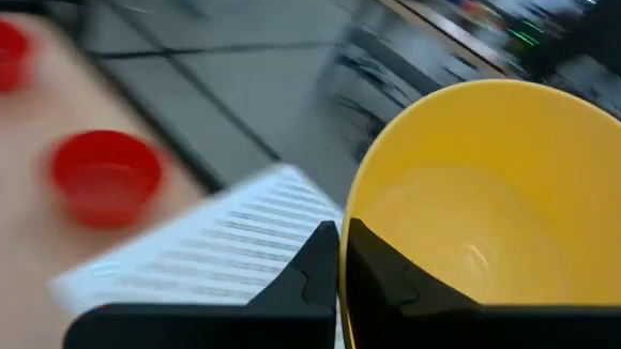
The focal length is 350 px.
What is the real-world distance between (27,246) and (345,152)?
82.10 inches

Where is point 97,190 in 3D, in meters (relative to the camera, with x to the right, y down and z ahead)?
(-0.242, 0.018, 0.383)

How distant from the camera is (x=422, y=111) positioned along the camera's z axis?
117mm

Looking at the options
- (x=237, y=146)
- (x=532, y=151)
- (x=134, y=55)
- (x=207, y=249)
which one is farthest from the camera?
(x=134, y=55)

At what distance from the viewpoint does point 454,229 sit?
0.473 feet

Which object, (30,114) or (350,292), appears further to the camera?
(30,114)

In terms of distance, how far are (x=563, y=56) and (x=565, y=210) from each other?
255.8cm

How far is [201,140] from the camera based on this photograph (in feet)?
5.833

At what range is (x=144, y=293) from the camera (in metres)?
0.202

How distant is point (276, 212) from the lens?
0.976 feet

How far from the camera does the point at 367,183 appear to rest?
0.121m

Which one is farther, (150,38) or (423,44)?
(423,44)

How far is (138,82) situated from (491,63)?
82.45 inches

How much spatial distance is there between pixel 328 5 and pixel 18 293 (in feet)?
16.280

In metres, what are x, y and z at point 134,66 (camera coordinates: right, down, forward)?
(-1.022, -0.623, 1.959)

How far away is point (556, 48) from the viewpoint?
2137mm

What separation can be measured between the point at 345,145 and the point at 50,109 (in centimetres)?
204.9

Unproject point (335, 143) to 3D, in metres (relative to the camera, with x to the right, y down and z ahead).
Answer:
(0.168, -0.206, 2.347)

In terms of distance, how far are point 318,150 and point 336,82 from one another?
0.964 meters

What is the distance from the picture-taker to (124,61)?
1.950 metres

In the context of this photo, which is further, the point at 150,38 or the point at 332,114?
the point at 332,114

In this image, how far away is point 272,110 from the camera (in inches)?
90.19

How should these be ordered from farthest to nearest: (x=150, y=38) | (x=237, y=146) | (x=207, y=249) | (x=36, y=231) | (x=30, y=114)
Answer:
(x=150, y=38)
(x=237, y=146)
(x=30, y=114)
(x=36, y=231)
(x=207, y=249)
